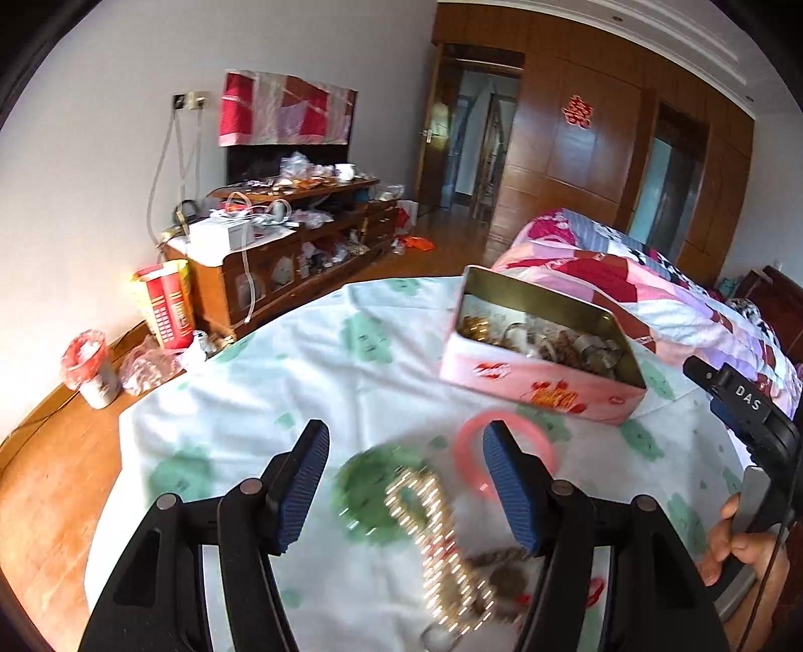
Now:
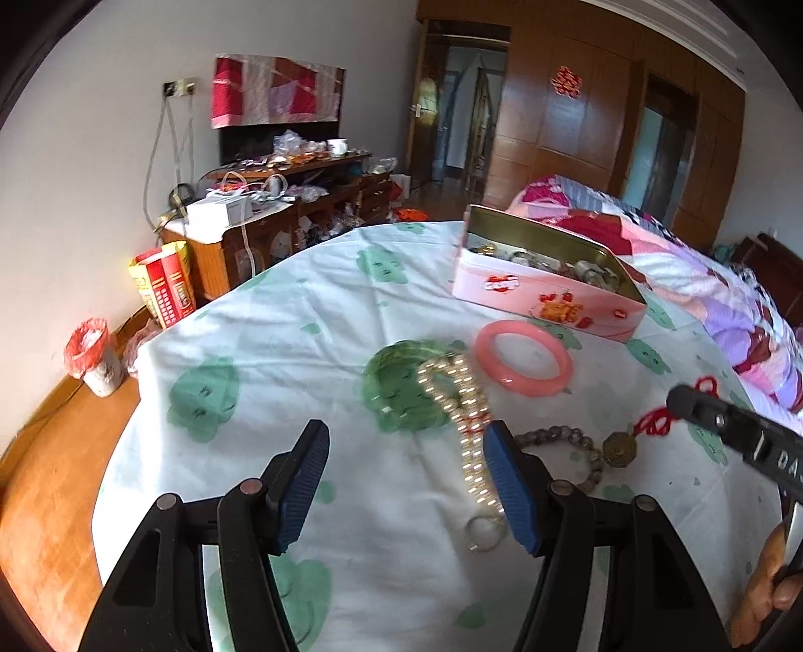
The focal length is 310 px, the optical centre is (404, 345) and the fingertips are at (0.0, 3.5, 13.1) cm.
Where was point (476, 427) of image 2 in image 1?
[439, 552]
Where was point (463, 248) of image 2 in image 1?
[455, 324]
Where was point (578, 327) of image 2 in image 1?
[571, 412]
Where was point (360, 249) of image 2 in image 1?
[347, 316]
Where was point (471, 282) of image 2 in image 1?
[459, 367]
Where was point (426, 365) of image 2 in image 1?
[396, 482]
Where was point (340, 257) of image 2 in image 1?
[324, 327]
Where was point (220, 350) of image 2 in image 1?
[196, 437]
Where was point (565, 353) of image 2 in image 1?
[552, 447]
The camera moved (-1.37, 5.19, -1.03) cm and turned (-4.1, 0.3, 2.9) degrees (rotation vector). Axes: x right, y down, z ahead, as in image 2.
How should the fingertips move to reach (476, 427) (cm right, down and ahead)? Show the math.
Same point in image 1: (439, 552)
Lens distortion: too large to triangulate
Depth ≈ 14.5 cm
Right of the camera ≈ 3.5 cm
Down from the camera ≈ 4.0 cm
Offset = (right, down, depth) - fingertips = (3.5, 4.0, 14.5) - (0.0, 3.5, 13.1) = (3.5, 0.5, 1.4) cm
Between the fingers? maybe
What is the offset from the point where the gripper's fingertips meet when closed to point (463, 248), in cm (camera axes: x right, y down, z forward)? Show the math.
Same point in image 1: (455, 324)
Lens distortion: too large to triangulate
Depth ≈ 24.6 cm
Right of the camera ≈ 4.9 cm
Down from the camera ≈ -8.1 cm
Offset = (right, down, depth) - fingertips = (4.9, -8.1, 24.6) - (0.0, 3.5, 13.1) = (4.9, -11.6, 11.5) cm
Between the fingers? no
